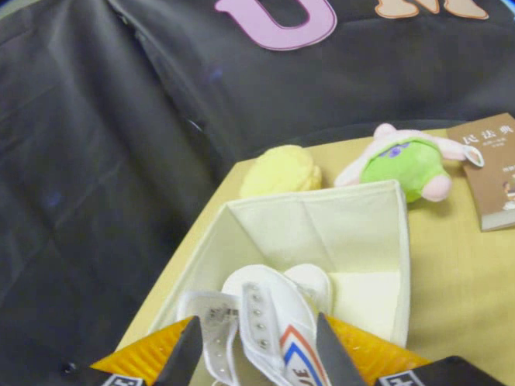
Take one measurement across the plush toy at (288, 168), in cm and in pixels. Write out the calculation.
Real span ≈ 12.9 cm
Edges: (246, 173), (317, 165)
Span in pixels = √((317 - 246)² + (173 - 165)²) = 71 px
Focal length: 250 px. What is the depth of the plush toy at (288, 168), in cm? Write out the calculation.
Depth = focal length · real span / span in pixels = 250 · 12.9 / 71 = 45.4 cm
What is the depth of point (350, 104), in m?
0.634
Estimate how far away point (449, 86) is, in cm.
44.9
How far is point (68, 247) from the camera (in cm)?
48.6
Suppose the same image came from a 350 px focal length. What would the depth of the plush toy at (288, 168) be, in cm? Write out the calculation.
Depth = focal length · real span / span in pixels = 350 · 12.9 / 71 = 63.6 cm
